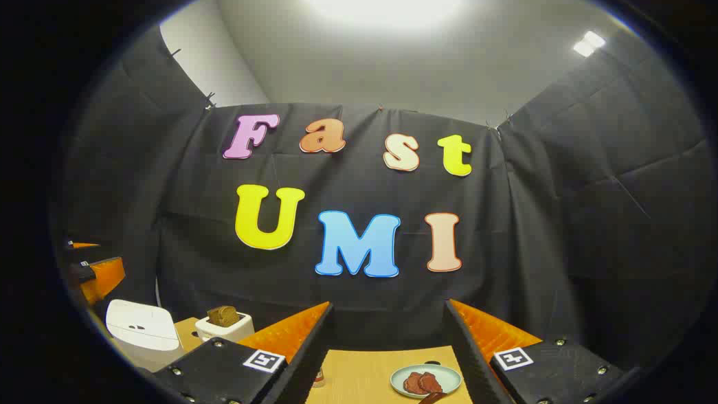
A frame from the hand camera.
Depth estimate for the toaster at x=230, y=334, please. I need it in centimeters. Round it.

The camera sees the toaster at x=230, y=334 at a depth of 44 cm.

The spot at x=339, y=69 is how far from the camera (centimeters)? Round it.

The spot at x=339, y=69 has a depth from the camera of 208 cm.

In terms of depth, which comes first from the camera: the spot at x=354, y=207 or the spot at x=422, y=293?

The nearer to the camera, of the spot at x=354, y=207 and the spot at x=422, y=293, is the spot at x=422, y=293.

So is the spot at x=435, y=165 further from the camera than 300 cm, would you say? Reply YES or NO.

NO

